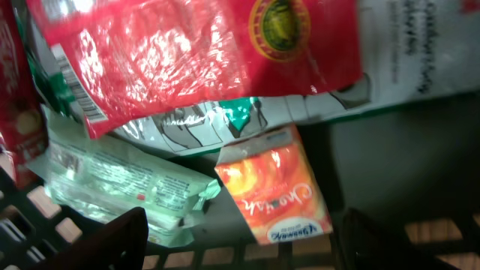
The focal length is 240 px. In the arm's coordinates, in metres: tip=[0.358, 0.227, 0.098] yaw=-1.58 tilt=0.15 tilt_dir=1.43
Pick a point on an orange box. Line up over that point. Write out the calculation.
Orange box: at (264, 169)
Where the gripper would land: (252, 163)
Gap right in the picture ≈ 0.007 m
Gap up in the picture ≈ -0.004 m
Picture right, in the arm's axes = (cos(yaw), sin(yaw)) = (cos(-1.58), sin(-1.58)) = (-0.009, -1.000)
Picture up, in the arm's axes = (-sin(yaw), cos(yaw)) = (1.000, -0.009)
Move = gap right · picture right + gap up · picture up = 0.007 · (-0.009, -1.000) + (-0.004) · (1.000, -0.009) = (-0.004, -0.007) m
Target = tip + move = (0.358, 0.227) + (-0.004, -0.007) = (0.354, 0.220) m
Length of the move = √((-0.004)² + (-0.007)²) = 0.008 m
Lined up before the move (within 0.02 m)? 0.008 < 0.02, so yes
